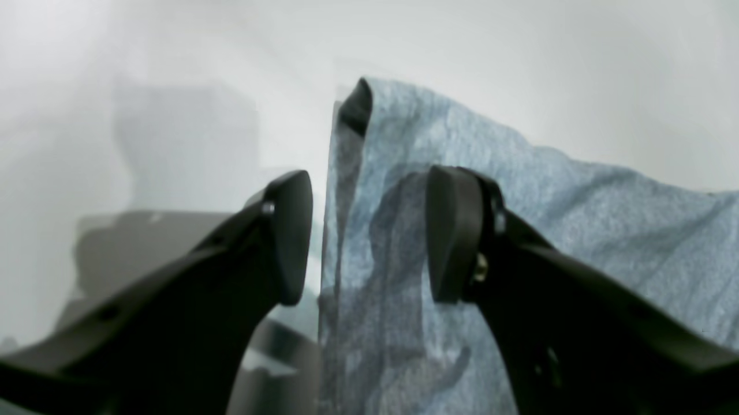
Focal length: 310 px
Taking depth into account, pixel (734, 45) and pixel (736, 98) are 4.2cm apart.
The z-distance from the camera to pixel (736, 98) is 21.8cm.
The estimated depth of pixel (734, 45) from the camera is 22.3cm.
